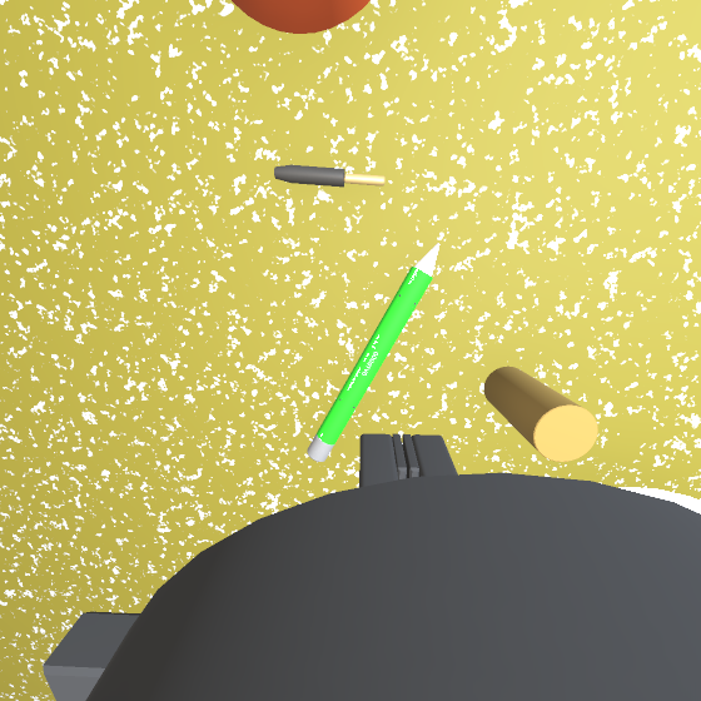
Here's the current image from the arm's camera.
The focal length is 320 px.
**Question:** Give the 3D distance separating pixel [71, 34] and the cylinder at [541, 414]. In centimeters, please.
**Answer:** They're about 24.7 centimeters apart.

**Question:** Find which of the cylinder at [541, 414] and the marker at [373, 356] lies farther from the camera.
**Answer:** It's the marker.

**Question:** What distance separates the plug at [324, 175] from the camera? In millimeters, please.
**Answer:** The camera is 139 millimeters from the plug at [324, 175].

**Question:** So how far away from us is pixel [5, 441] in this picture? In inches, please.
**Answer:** Somewhere near 7.3 inches.

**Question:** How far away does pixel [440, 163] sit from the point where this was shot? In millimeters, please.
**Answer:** 142 millimeters.

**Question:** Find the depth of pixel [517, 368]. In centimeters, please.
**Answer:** 15.9 centimeters from the camera.

